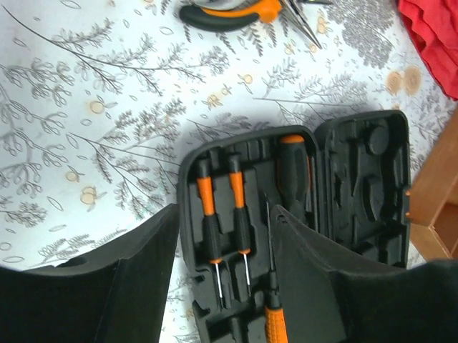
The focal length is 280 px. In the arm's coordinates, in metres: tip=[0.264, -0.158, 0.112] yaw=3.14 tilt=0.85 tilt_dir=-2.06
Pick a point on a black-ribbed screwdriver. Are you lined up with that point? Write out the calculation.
Black-ribbed screwdriver: at (210, 224)
Where the gripper would land, going straight down: (178, 186)
Error right in the picture ≈ 0.027 m
Error up in the picture ≈ -0.036 m
Picture right, in the arm's axes = (cos(yaw), sin(yaw)) = (cos(3.14), sin(3.14)) = (-1.000, 0.002)
Picture up, in the arm's axes = (-sin(yaw), cos(yaw)) = (-0.002, -1.000)
Move = error right × picture right + error up × picture up = 0.027 × (-1.000, 0.002) + (-0.036) × (-0.002, -1.000) = (-0.027, 0.036) m
New position = tip + move = (0.264, -0.158) + (-0.027, 0.036) = (0.237, -0.122) m
Distance to move = √((-0.027)² + 0.036²) = 0.045 m
Lined up (within 0.02 m)? 0.045 ≥ 0.02, so no
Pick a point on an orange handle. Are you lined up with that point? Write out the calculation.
Orange handle: at (275, 328)
Where the gripper would land, going straight down: (178, 186)
Error right in the picture ≈ 0.099 m
Error up in the picture ≈ -0.160 m
Picture right, in the arm's axes = (cos(yaw), sin(yaw)) = (cos(3.14), sin(3.14)) = (-1.000, 0.002)
Picture up, in the arm's axes = (-sin(yaw), cos(yaw)) = (-0.002, -1.000)
Move = error right × picture right + error up × picture up = 0.099 × (-1.000, 0.002) + (-0.160) × (-0.002, -1.000) = (-0.099, 0.160) m
New position = tip + move = (0.264, -0.158) + (-0.099, 0.160) = (0.165, 0.002) m
Distance to move = √((-0.099)² + 0.160²) = 0.188 m
Lined up (within 0.02 m)? 0.188 ≥ 0.02, so no
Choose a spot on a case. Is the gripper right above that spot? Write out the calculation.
Case: at (351, 184)
Where the gripper would land, going straight down: (178, 186)
Error right in the picture ≈ 0.216 m
Error up in the picture ≈ -0.020 m
Picture right, in the arm's axes = (cos(yaw), sin(yaw)) = (cos(3.14), sin(3.14)) = (-1.000, 0.002)
Picture up, in the arm's axes = (-sin(yaw), cos(yaw)) = (-0.002, -1.000)
Move = error right × picture right + error up × picture up = 0.216 × (-1.000, 0.002) + (-0.020) × (-0.002, -1.000) = (-0.216, 0.020) m
New position = tip + move = (0.264, -0.158) + (-0.216, 0.020) = (0.048, -0.138) m
Distance to move = √((-0.216)² + 0.020²) = 0.217 m
Lined up (within 0.02 m)? 0.217 ≥ 0.02, so no
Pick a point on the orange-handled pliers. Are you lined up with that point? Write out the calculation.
Orange-handled pliers: at (207, 19)
Where the gripper would land, going straight down: (178, 186)
Error right in the picture ≈ 0.030 m
Error up in the picture ≈ 0.129 m
Picture right, in the arm's axes = (cos(yaw), sin(yaw)) = (cos(3.14), sin(3.14)) = (-1.000, 0.002)
Picture up, in the arm's axes = (-sin(yaw), cos(yaw)) = (-0.002, -1.000)
Move = error right × picture right + error up × picture up = 0.030 × (-1.000, 0.002) + 0.129 × (-0.002, -1.000) = (-0.030, -0.129) m
New position = tip + move = (0.264, -0.158) + (-0.030, -0.129) = (0.234, -0.287) m
Distance to move = √((-0.030)² + (-0.129)²) = 0.132 m
Lined up (within 0.02 m)? 0.132 ≥ 0.02, so no
